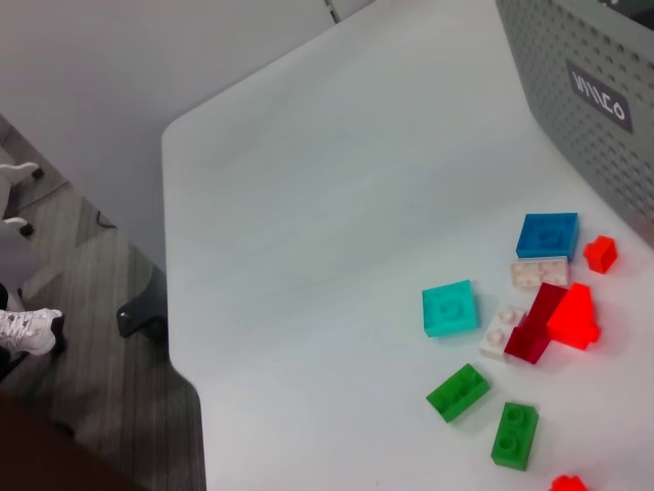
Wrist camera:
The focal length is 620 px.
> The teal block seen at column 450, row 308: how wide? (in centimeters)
About 3.4 centimeters across.
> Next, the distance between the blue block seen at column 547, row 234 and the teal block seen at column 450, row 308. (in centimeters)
Around 7.5 centimeters, point to point.
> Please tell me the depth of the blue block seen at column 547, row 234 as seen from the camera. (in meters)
0.385 meters from the camera.
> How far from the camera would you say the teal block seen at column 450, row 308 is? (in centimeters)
38.4 centimeters, roughly.
